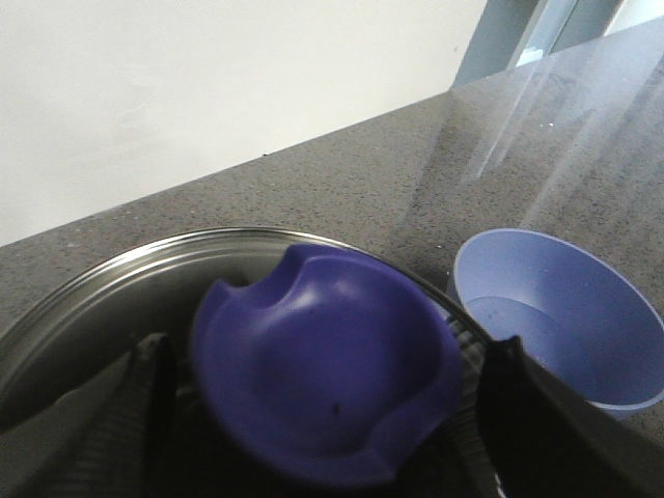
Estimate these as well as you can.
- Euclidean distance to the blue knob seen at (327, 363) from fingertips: 0.003 m.
